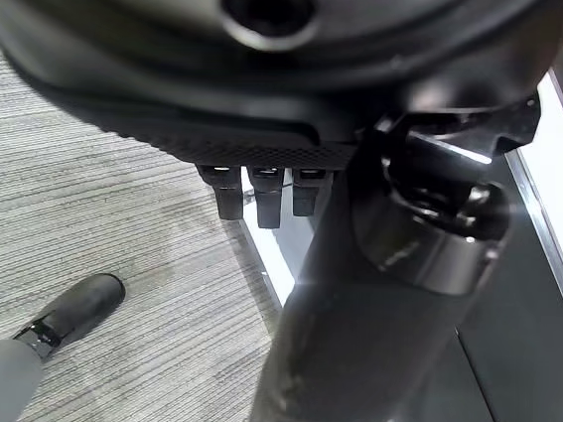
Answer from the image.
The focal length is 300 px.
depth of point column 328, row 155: 76 millimeters
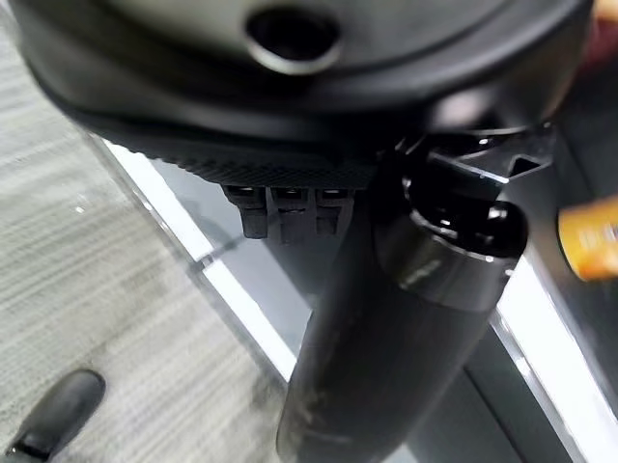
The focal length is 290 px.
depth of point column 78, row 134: 526 millimeters
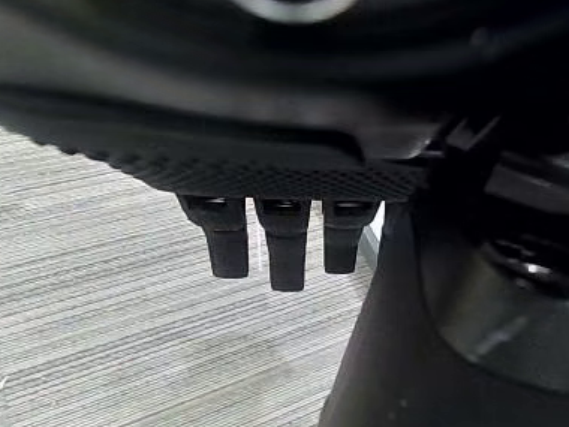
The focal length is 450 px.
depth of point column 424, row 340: 58 millimeters
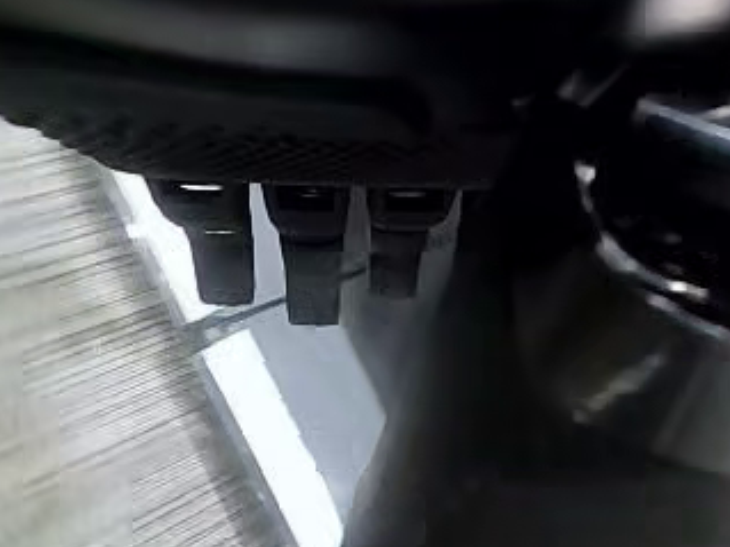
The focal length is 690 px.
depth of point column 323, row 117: 65 millimeters
